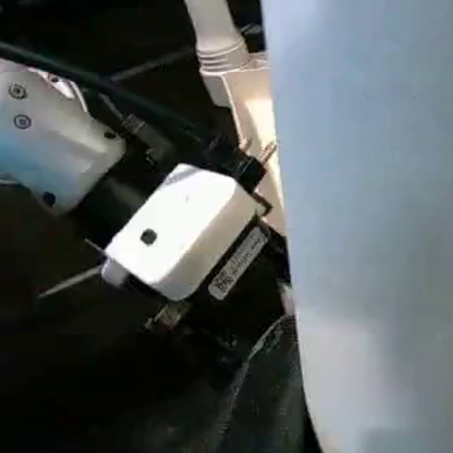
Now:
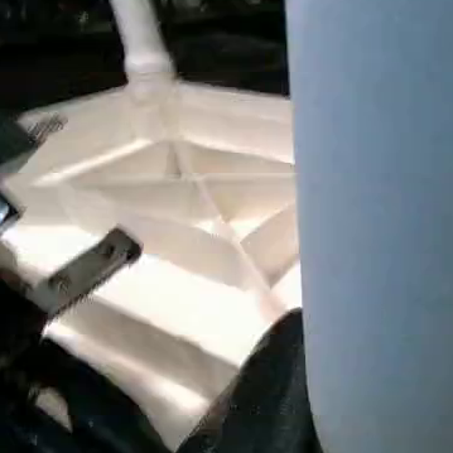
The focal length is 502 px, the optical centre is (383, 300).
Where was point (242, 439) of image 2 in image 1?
on the gripper
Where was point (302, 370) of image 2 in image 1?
on the gripper
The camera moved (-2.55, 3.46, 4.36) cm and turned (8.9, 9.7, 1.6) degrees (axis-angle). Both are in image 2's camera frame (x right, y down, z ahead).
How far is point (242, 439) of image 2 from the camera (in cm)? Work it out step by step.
Match in image 1: it moves with the camera, so can't triangulate
Estimated depth ~ 6.2 cm
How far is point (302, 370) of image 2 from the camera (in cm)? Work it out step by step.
Match in image 1: it moves with the camera, so can't triangulate
Estimated depth ~ 7.6 cm
